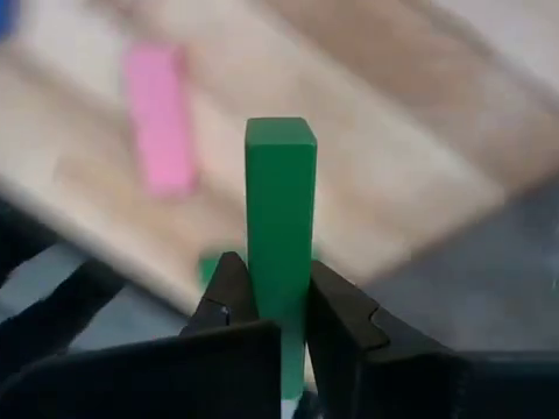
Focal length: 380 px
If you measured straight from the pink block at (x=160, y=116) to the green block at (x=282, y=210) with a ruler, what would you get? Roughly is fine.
13 centimeters
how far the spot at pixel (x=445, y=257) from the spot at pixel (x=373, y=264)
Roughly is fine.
4 centimeters
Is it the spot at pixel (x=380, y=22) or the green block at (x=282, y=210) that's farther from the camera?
the spot at pixel (x=380, y=22)
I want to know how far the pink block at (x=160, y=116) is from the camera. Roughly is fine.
19 centimeters
